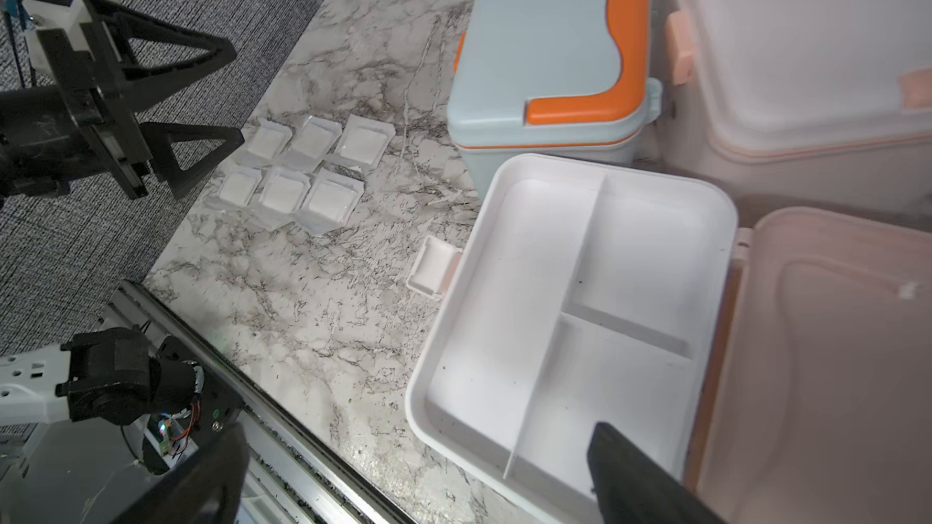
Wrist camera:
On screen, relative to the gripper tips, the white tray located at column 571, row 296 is higher.
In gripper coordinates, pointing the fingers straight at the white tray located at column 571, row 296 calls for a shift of 110 millimeters right and 57 millimeters down.
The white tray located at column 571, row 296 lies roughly 197 millimeters from the fingertips.
